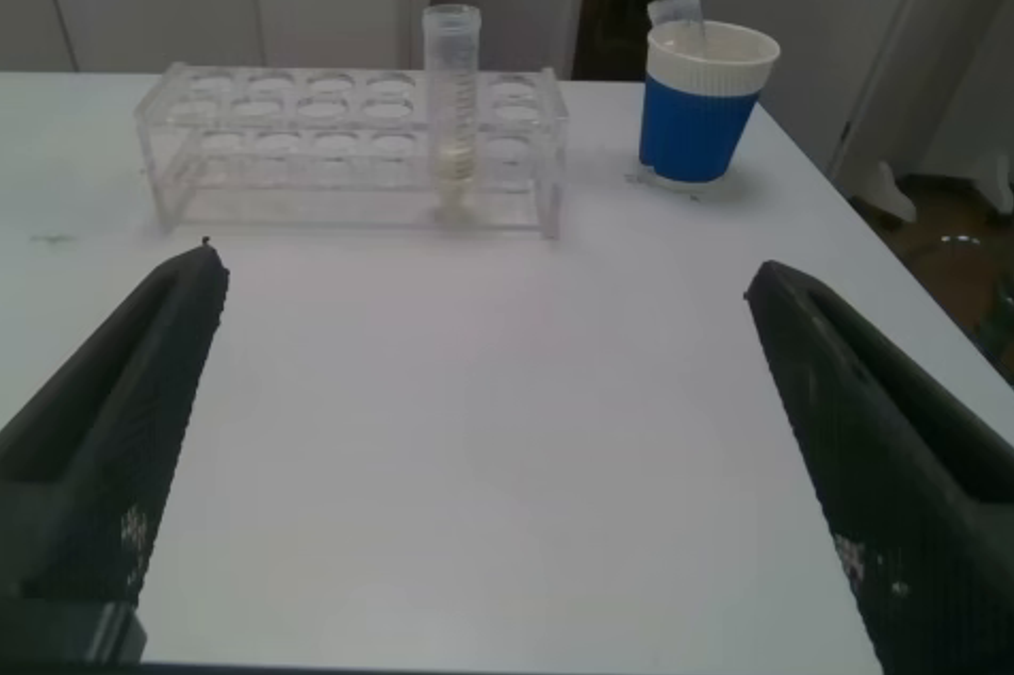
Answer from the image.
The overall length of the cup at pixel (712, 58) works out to 10.3 centimeters.
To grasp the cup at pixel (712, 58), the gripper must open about 6.3 centimeters.
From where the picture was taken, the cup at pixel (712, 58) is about 43.5 centimeters away.
